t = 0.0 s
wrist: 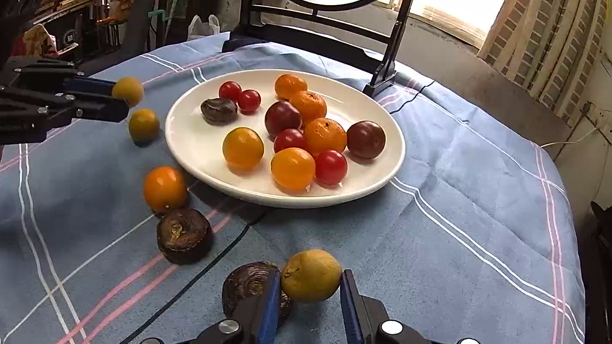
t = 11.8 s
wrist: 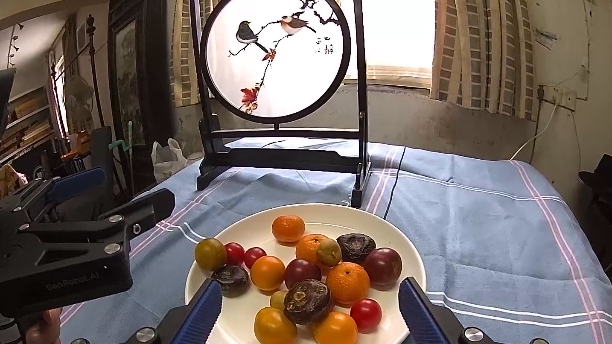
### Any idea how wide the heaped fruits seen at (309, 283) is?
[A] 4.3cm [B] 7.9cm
[A]

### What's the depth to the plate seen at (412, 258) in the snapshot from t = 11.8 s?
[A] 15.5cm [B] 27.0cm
[B]

